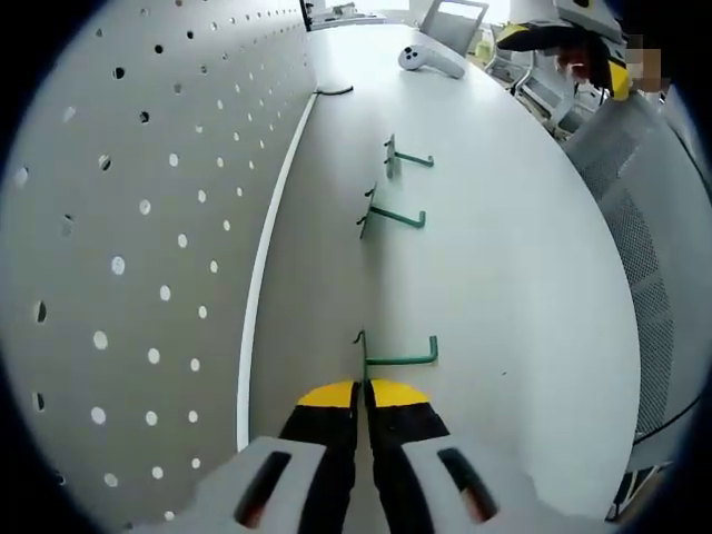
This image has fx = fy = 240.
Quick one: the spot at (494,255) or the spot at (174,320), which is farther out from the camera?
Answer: spot at (494,255)
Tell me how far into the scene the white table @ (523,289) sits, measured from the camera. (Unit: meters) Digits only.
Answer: 0.134
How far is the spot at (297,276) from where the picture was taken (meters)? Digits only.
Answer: 0.153
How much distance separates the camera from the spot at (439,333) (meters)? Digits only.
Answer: 0.130
